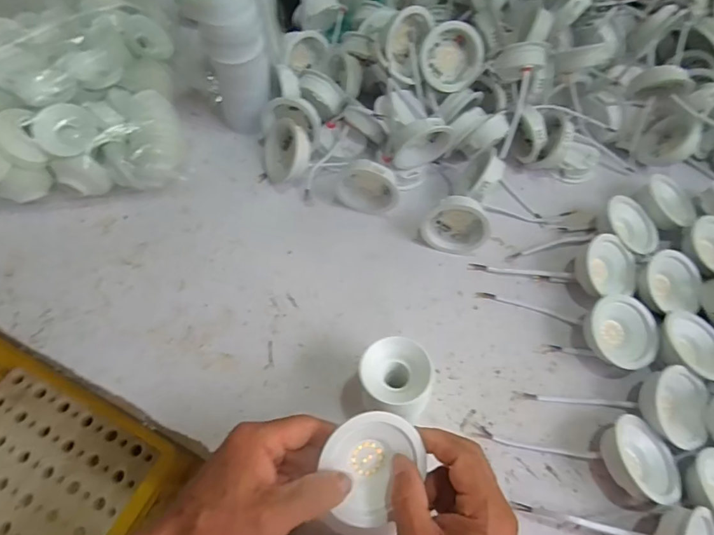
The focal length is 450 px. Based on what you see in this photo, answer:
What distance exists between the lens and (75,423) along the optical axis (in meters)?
1.052

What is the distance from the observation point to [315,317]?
18.21 inches

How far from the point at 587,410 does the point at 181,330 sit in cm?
40.0

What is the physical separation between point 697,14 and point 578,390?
547 millimetres

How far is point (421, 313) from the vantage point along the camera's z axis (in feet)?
1.540

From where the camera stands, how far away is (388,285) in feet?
1.581

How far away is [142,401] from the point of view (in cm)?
41.5

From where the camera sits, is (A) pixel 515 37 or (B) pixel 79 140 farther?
(A) pixel 515 37

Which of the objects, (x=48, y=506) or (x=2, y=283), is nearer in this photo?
(x=2, y=283)

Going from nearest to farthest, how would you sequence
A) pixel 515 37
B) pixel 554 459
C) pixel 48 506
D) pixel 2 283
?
pixel 554 459 → pixel 2 283 → pixel 515 37 → pixel 48 506

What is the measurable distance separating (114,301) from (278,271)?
169 millimetres

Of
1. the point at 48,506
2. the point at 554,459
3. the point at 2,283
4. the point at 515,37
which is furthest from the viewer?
the point at 48,506

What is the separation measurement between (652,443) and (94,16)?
785 mm

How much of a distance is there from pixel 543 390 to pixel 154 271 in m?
0.415

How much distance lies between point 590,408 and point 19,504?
46.00 inches

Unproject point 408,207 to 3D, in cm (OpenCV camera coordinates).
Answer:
(6.1, -7.1, 53.5)

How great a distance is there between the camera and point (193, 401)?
42.0 cm

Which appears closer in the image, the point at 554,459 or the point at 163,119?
the point at 554,459

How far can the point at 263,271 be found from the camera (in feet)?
1.597

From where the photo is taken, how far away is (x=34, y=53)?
1.734ft

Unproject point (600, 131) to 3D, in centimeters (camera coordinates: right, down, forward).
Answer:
(29.9, -16.6, 54.9)

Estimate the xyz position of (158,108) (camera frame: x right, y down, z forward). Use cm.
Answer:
(-22.4, -18.0, 51.2)

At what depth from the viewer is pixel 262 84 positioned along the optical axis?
52.9cm
